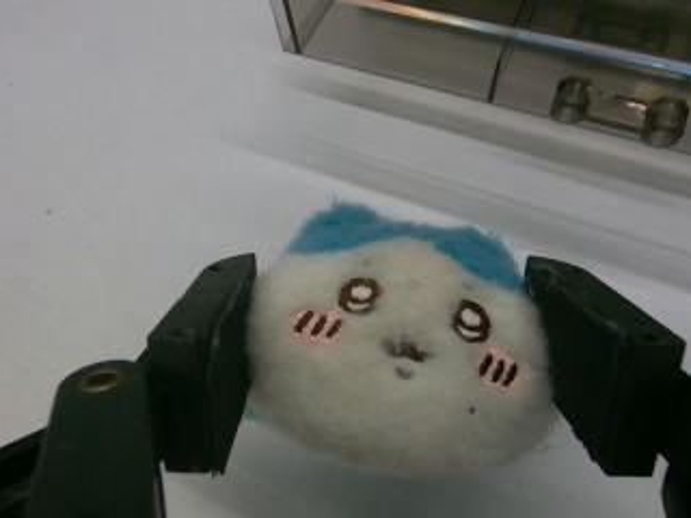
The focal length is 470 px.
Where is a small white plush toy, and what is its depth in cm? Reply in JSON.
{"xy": [398, 346], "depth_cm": 7.1}
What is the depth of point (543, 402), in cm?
7.6
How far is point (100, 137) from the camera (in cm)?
20.4
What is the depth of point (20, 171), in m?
0.20
